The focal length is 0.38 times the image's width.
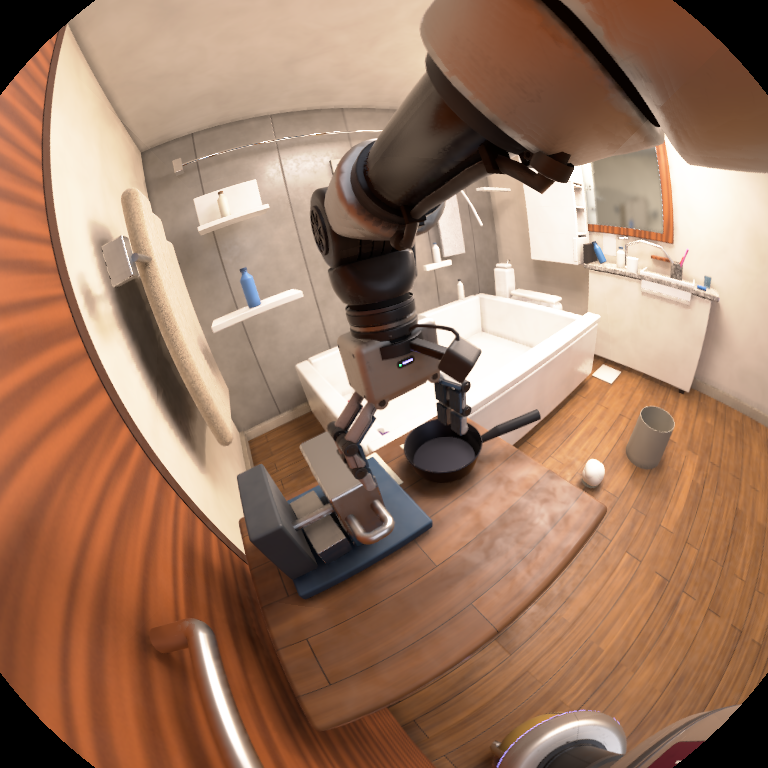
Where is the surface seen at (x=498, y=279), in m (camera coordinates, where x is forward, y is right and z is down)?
(2.538, 1.112, -1.015)

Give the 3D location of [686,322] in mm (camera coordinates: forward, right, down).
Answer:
(1271, 2254, -458)

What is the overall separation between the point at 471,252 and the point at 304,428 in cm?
241.0

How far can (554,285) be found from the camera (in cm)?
251.5

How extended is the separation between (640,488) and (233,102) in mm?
3335

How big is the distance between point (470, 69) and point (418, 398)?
2.033m

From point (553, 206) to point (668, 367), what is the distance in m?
1.647

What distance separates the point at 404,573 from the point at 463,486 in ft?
0.624

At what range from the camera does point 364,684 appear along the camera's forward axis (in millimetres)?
222

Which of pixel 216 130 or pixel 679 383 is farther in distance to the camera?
pixel 679 383

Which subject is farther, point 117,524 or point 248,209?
point 248,209

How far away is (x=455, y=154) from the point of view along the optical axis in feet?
0.262

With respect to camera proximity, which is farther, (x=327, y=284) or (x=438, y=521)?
(x=327, y=284)

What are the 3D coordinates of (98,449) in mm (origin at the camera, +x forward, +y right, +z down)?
(240, -373, 86)

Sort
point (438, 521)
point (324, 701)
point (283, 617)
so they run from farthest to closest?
1. point (438, 521)
2. point (283, 617)
3. point (324, 701)

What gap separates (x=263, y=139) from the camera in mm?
1452

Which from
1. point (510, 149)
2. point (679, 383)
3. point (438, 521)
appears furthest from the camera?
point (679, 383)

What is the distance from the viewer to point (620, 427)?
4.842 feet

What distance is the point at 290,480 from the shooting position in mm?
1768

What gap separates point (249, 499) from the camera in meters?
0.352

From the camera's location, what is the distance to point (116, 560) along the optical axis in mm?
177

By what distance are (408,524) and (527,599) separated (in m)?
0.219

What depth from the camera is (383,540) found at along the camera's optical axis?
0.401 m
